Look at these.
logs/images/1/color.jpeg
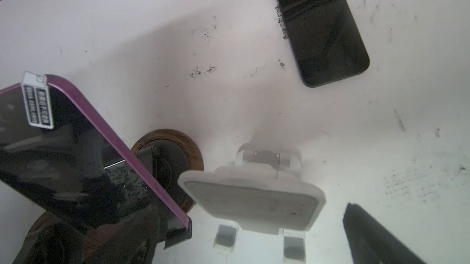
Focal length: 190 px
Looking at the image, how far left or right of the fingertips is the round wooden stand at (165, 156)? Left: 91 millimeters
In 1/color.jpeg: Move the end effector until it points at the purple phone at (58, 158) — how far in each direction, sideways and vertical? Left: 113 millimeters / up: 12 millimeters
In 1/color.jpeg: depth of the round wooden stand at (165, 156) 200 millimeters
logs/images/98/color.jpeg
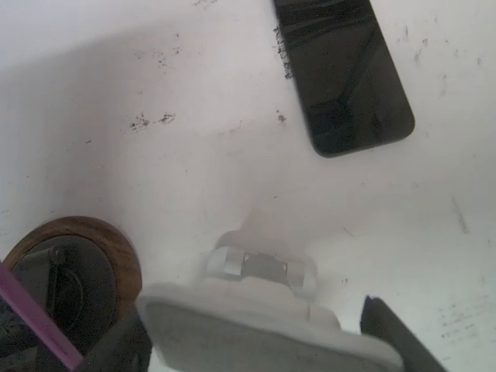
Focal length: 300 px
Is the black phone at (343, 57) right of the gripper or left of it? Right
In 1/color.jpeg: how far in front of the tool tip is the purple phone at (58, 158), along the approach 25 millimeters
